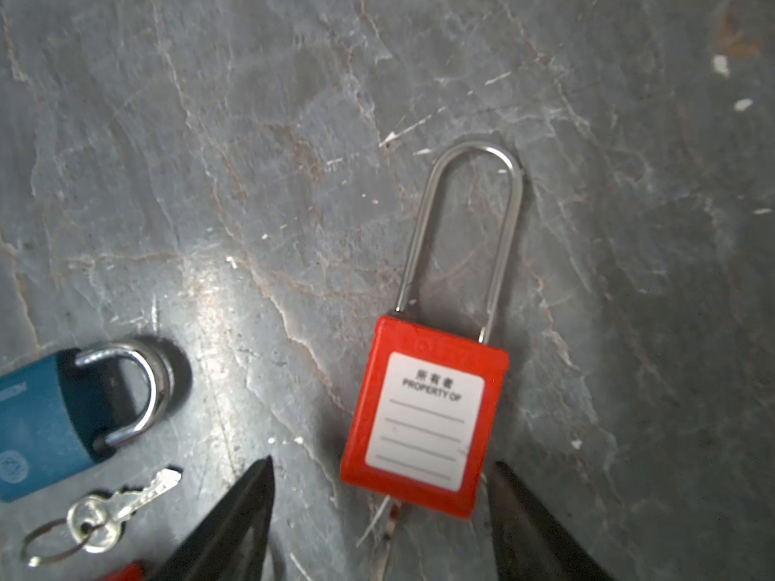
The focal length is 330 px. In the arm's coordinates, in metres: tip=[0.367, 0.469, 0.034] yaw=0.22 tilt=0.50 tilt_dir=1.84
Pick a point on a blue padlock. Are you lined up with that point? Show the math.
Blue padlock: at (35, 421)
Spot straight below the gripper: (377, 472)
Gap right in the image ≈ -0.109 m
Gap up in the image ≈ 0.010 m
Image right, in the arm's axes = (cos(yaw), sin(yaw)) = (cos(0.22), sin(0.22)) = (0.976, 0.218)
Image up, in the arm's axes = (-sin(yaw), cos(yaw)) = (-0.218, 0.976)
Move = gap right × image right + gap up × image up = -0.109 × (0.976, 0.218) + 0.010 × (-0.218, 0.976) = (-0.109, -0.014) m
New position = tip + move = (0.367, 0.469) + (-0.109, -0.014) = (0.258, 0.455) m
Distance to move = √((-0.109)² + (-0.014)²) = 0.110 m
Lined up (within 0.02 m)? 0.110 ≥ 0.02, so no
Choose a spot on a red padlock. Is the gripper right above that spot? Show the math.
Red padlock: at (425, 416)
Spot straight below the gripper: (377, 472)
Gap right in the image ≈ 0.014 m
Gap up in the image ≈ 0.015 m
Image right, in the arm's axes = (cos(yaw), sin(yaw)) = (cos(0.22), sin(0.22)) = (0.976, 0.218)
Image up, in the arm's axes = (-sin(yaw), cos(yaw)) = (-0.218, 0.976)
Move = gap right × image right + gap up × image up = 0.014 × (0.976, 0.218) + 0.015 × (-0.218, 0.976) = (0.010, 0.018) m
New position = tip + move = (0.367, 0.469) + (0.010, 0.018) = (0.377, 0.487) m
Distance to move = √(0.010² + 0.018²) = 0.021 m
Lined up (within 0.02 m)? 0.021 ≥ 0.02, so no
